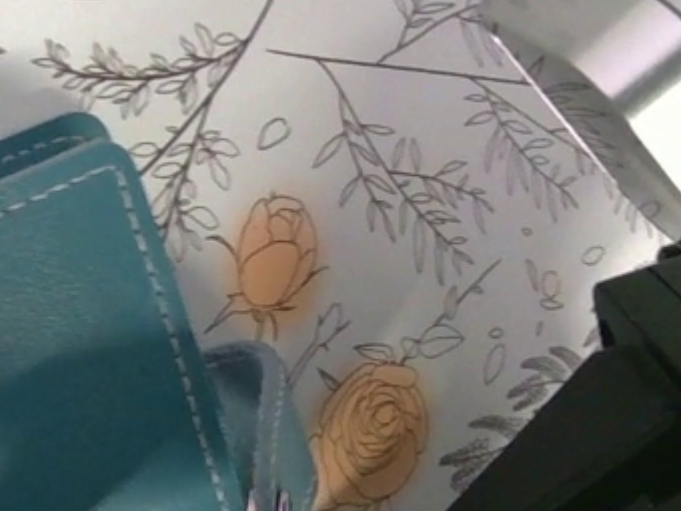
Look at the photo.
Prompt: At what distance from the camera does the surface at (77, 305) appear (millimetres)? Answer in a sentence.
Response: It's 104 millimetres away.

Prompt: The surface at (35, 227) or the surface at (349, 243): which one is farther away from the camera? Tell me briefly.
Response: The surface at (349, 243).

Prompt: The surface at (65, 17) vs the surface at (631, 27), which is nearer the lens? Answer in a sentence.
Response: I'd say the surface at (631, 27).

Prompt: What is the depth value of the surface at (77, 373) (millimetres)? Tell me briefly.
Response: Maybe 105 millimetres.

